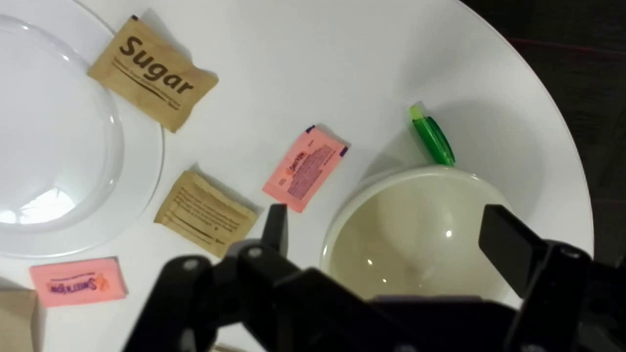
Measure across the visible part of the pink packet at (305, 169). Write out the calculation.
Physical size ≈ 3.5 cm
Edge pixels: (285, 155), (323, 181)
Size in the image = √((323 − 285)² + (181 − 155)²) = 46 px
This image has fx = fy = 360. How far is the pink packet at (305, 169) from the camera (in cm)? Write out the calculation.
Depth = focal length × physical size ÷ size in the image = 360 × 3.5 ÷ 46 = 27.4 cm
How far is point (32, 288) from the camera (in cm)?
27.1
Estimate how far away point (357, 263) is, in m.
0.281
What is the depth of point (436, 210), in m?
0.283
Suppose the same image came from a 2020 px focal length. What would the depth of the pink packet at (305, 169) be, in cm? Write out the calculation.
Depth = focal length × physical size ÷ size in the image = 2020 × 3.5 ÷ 46 = 153.7 cm
